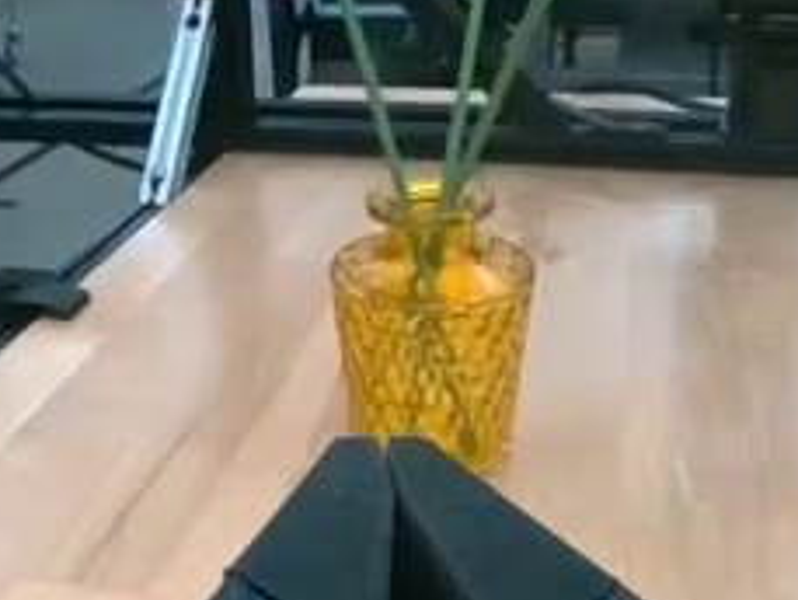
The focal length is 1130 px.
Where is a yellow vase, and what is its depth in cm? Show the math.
Location: (430, 280)
Endpoints: (336, 312), (523, 336)
Apparent size = sqrt((523 - 336)^2 + (336 - 312)^2) = 189 px
True size: about 6.6 cm
Distance from the camera = focal length * true size / apparent size = 1130 * 6.6 / 189 = 39.5 cm
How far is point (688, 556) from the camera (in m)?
0.358
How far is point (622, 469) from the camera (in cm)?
40.6
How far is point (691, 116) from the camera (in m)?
0.734
